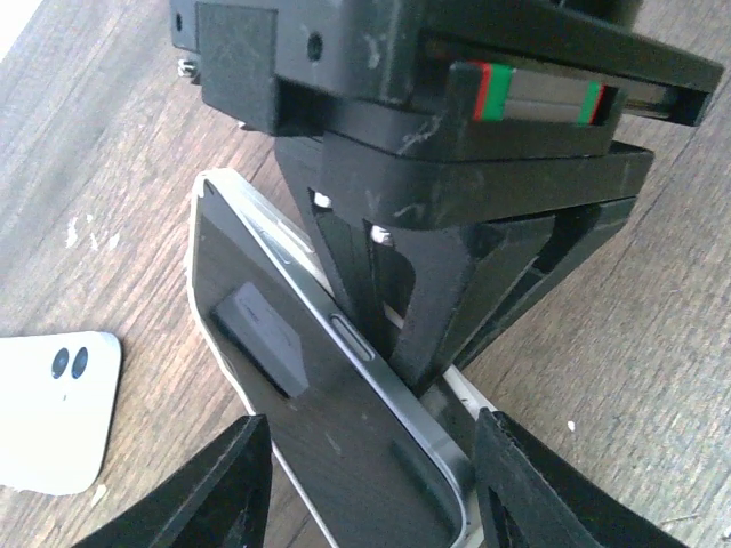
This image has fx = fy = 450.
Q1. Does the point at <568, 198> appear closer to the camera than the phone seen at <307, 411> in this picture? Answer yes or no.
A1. yes

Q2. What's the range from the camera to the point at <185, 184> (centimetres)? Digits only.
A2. 24.8

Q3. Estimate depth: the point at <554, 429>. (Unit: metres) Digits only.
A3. 0.136

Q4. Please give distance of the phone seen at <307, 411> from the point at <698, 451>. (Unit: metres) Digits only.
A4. 0.110

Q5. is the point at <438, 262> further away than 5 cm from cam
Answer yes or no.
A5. yes

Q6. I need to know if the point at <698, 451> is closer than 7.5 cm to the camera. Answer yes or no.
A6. no

